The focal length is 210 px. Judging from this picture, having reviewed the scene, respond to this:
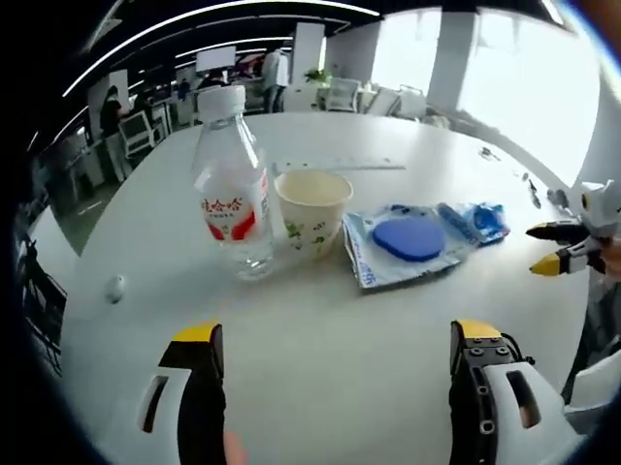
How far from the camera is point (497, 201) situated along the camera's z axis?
0.412 metres

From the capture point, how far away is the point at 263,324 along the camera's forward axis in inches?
6.71

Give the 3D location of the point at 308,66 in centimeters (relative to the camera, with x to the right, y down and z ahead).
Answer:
(-51.4, -394.8, 346.2)

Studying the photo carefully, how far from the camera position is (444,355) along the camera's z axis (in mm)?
157

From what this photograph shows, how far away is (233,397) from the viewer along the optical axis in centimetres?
11.7

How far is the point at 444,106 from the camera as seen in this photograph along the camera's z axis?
2.001 metres

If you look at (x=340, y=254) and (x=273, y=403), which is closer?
(x=273, y=403)

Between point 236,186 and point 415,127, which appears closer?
point 236,186

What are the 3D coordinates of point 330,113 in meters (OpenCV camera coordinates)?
(0.000, -0.573, 0.821)

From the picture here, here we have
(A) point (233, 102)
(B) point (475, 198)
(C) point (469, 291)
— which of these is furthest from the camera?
(B) point (475, 198)

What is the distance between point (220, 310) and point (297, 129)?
0.593 m

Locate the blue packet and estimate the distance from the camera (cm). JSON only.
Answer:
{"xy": [412, 242], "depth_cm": 24.7}

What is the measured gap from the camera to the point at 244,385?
12.7 centimetres

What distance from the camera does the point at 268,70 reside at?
1833mm

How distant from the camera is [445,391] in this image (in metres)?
0.129

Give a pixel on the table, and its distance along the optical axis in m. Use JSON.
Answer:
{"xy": [320, 320], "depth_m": 0.180}

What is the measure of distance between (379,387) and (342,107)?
3298mm

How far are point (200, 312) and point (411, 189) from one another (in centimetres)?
39.2

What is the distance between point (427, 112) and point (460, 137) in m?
1.219
